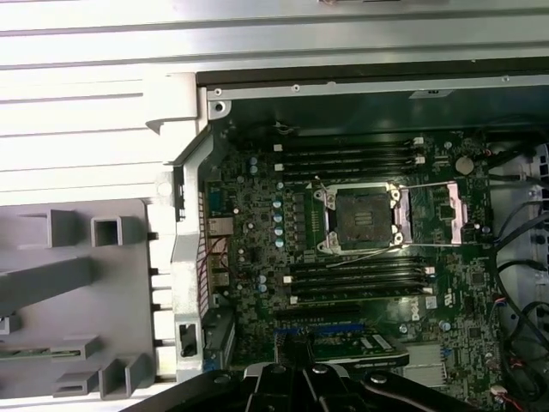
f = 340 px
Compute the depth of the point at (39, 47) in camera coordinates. 38.2 cm from the camera.
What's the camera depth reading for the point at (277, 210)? It's about 36.2 cm away.
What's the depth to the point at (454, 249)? Roughly 36.7 cm from the viewpoint.
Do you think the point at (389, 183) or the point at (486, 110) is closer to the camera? The nearer one is the point at (486, 110).
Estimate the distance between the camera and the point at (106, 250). That's 37.3 cm.
